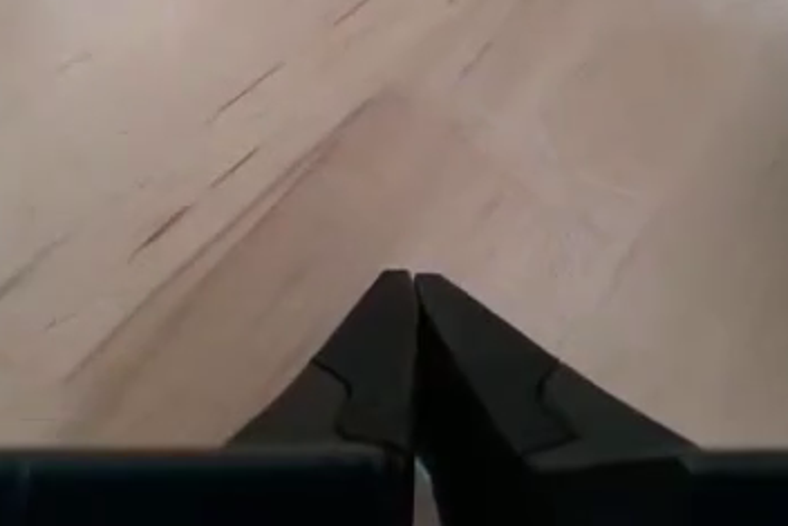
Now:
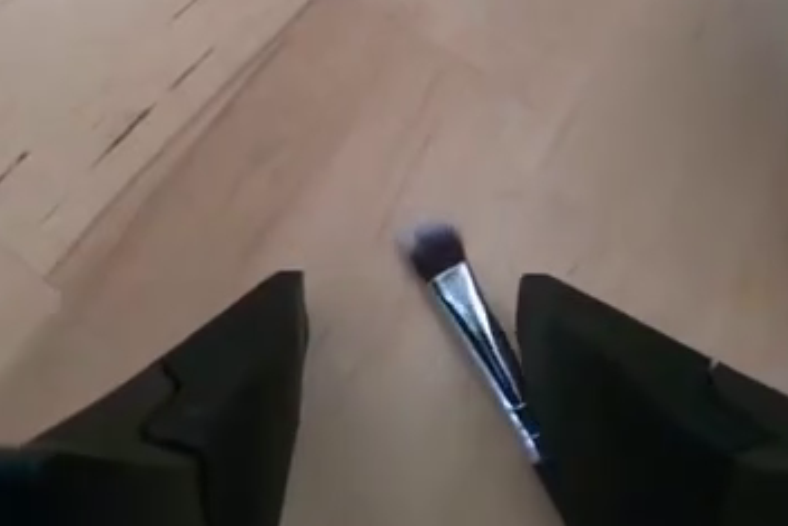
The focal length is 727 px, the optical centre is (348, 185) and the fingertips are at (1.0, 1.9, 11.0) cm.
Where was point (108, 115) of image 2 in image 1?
[142, 211]
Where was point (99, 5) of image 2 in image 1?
[145, 91]
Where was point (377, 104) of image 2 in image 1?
[427, 220]
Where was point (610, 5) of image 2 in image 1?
[681, 128]
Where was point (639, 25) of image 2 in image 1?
[711, 152]
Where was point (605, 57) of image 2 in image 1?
[675, 183]
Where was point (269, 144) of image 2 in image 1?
[307, 261]
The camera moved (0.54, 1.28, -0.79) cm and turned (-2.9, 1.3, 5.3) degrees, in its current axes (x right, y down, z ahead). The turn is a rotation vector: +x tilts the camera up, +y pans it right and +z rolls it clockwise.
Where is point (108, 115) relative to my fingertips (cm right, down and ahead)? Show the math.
In image 1: (142, 211)
Lens distortion: small
With the camera's turn undone = (142, 211) rotated by (2.9, -1.3, -5.3) degrees = (126, 194)
Parallax in y = 194 - 115 = 79 px
Pixels from centre = 194 - 185 = 9 px
Depth = (focal length * move down - pixels from centre * move ahead) / parallax = (727 * 1.28 - 9 * (-0.79)) / 79 = (930.56 - (-7.11)) / 79 = 937.67 / 79 = 11.9 cm
Right of the camera = (x - centre x) * depth / focal length = (108 - 348) * 11.9 / 727 = -3.9 cm
Down from the camera = (y - centre y) * depth / focal length = (115 - 185) * 11.9 / 727 = -1.1 cm
From the fingertips = (right, down, depth) - fingertips = (-3.9, -1.1, 11.9) - (1.0, 1.9, 11.0) = (-4.9, -3.0, 0.9) cm
Between the fingers? no
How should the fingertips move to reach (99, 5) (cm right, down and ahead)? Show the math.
In image 1: (145, 91)
Lens distortion: small
With the camera's turn undone = (145, 91) rotated by (2.9, -1.3, -5.3) degrees = (116, 73)
Parallax in y = 73 - 5 = 68 px
Pixels from centre = 73 - 185 = -112 px
Depth = (focal length * move down - pixels from centre * move ahead) / parallax = (727 * 1.28 - (-112) * (-0.79)) / 68 = (930.56 - 88.48) / 68 = 842.08 / 68 = 12.4 cm
Right of the camera = (x - centre x) * depth / focal length = (99 - 348) * 12.4 / 727 = -4.2 cm
Down from the camera = (y - centre y) * depth / focal length = (5 - 185) * 12.4 / 727 = -3.1 cm
From the fingertips = (right, down, depth) - fingertips = (-4.2, -3.1, 12.4) - (1.0, 1.9, 11.0) = (-5.2, -5.0, 1.4) cm
Between the fingers? no
